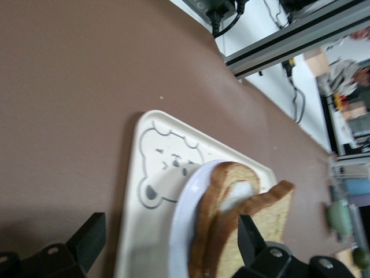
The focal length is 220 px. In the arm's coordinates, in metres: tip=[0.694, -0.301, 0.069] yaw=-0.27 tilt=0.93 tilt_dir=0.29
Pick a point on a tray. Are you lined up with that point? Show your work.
Tray: pixel (138, 232)
Spot straight below the gripper: (117, 226)
Gap right in the picture ≈ 0.023 m
Gap up in the picture ≈ -0.006 m
Picture right, in the arm's axes = (cos(yaw), sin(yaw)) = (cos(-0.27), sin(-0.27)) = (0.964, -0.267)
Picture up, in the arm's axes = (-sin(yaw), cos(yaw)) = (0.267, 0.964)
Move = gap right · picture right + gap up · picture up = 0.023 · (0.964, -0.267) + (-0.006) · (0.267, 0.964) = (0.021, -0.012) m
Target = tip + move = (0.694, -0.301) + (0.021, -0.012) = (0.715, -0.313) m
Distance to move = √(0.021² + (-0.012)²) = 0.024 m
Lined up (within 0.02 m)? 0.024 ≥ 0.02, so no
